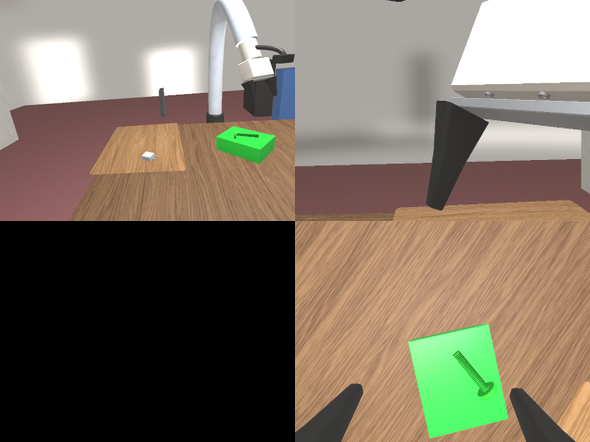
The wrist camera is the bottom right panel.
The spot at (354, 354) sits twenty-nine centimetres from the camera.
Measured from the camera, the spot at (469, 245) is twenty-nine centimetres away.
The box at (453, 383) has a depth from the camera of twenty-four centimetres.
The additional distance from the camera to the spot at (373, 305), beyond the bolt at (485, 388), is six centimetres.
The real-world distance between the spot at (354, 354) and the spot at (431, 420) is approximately seventeen centimetres.
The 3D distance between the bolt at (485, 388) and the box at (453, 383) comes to five centimetres.
